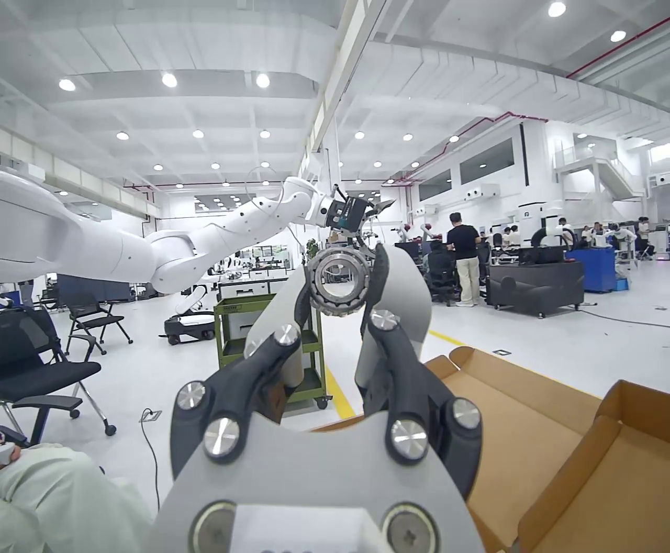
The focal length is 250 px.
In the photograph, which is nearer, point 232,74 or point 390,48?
point 390,48

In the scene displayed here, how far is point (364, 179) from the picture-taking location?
6811 millimetres

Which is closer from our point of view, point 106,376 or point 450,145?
point 106,376

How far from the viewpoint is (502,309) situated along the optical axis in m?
3.406

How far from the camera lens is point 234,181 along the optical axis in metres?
6.949

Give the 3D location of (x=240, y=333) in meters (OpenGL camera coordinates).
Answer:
(-0.635, -0.494, -1.807)

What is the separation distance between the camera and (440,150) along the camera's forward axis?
6.485 meters

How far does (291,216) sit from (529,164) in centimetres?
685.0

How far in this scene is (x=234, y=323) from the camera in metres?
1.782

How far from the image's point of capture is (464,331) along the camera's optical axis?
9.162ft

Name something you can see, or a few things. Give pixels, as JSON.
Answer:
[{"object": "bearing", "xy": [337, 288]}]

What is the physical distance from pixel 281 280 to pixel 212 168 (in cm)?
612.5

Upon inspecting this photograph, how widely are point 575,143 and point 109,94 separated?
8697mm

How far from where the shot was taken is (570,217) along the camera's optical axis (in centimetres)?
480.2

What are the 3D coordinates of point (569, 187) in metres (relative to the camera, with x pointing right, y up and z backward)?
(5.139, 1.662, -4.926)

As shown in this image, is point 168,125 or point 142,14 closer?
point 142,14

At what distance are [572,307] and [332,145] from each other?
4903 millimetres

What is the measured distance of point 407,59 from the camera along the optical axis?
330.6cm
